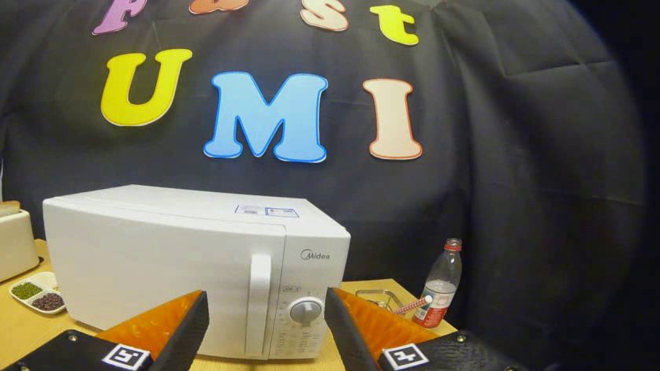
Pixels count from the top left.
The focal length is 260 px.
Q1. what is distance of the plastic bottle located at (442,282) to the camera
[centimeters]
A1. The distance from the camera to the plastic bottle located at (442,282) is 35.7 cm.

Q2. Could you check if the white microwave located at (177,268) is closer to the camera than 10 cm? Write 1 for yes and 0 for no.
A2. 0

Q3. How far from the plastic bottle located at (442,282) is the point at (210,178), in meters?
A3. The vector from the point at (210,178) to the plastic bottle located at (442,282) has a length of 0.615 m.

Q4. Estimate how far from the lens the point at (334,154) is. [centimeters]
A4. The distance from the camera to the point at (334,154) is 72.1 cm.

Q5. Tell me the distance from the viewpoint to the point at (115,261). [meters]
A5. In this image, the depth of the point at (115,261) is roughly 0.196 m.

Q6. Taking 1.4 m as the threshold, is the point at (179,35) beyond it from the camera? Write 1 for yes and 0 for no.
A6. 0

